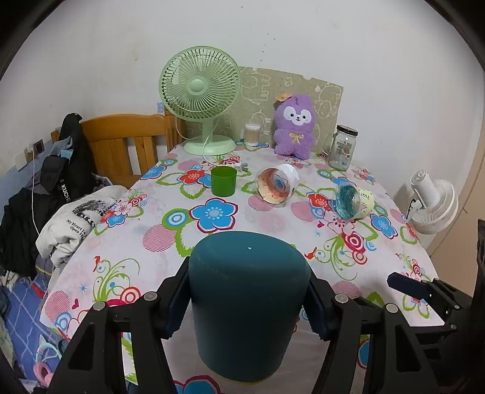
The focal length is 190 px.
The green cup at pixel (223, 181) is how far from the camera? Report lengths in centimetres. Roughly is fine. 35
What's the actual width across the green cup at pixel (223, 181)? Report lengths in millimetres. 48
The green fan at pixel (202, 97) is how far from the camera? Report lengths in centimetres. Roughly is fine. 39
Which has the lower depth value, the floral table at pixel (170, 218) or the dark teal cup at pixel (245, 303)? dark teal cup
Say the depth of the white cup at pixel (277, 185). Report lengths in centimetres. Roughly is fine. 41
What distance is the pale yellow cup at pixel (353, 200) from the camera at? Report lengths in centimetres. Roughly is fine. 33
